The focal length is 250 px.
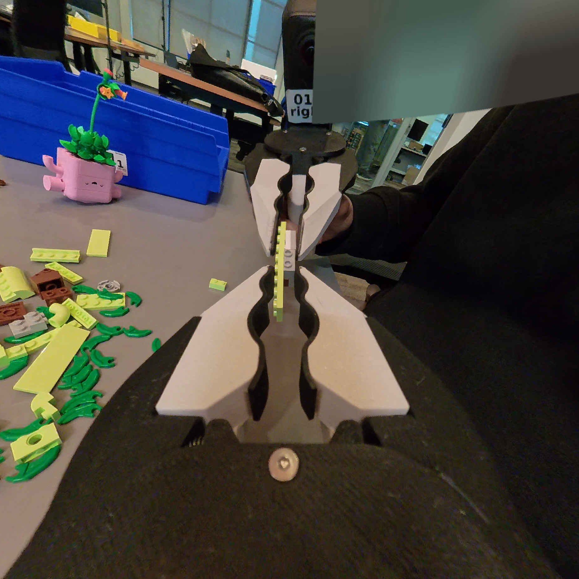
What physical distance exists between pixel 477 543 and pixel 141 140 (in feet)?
1.461

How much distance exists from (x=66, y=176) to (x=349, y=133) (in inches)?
218.90

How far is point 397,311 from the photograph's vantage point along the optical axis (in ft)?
0.879

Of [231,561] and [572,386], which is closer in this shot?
[231,561]

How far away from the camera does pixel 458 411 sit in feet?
0.211

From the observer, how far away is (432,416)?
63mm

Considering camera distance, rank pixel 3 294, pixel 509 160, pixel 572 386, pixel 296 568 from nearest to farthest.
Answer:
pixel 296 568 → pixel 572 386 → pixel 3 294 → pixel 509 160

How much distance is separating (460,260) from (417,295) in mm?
53

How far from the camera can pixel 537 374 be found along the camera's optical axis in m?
0.158

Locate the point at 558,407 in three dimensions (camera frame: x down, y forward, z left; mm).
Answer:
(67, 144, -153)

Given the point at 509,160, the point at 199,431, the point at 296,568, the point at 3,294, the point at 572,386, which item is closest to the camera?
the point at 296,568

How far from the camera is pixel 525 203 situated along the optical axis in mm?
191

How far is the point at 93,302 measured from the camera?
0.655ft

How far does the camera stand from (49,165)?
270 millimetres

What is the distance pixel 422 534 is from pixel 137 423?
6.2 centimetres

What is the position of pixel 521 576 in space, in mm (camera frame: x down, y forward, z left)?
(44, 38, -36)

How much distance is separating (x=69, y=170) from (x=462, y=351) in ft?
1.390

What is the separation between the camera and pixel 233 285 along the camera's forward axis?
0.906 ft

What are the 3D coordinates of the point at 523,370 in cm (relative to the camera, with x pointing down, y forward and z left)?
(5.2, 16.4, -15.2)

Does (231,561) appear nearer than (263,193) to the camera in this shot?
Yes

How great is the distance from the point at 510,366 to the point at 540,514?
7.8cm

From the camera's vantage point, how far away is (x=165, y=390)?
68 millimetres

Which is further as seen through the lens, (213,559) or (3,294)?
(3,294)
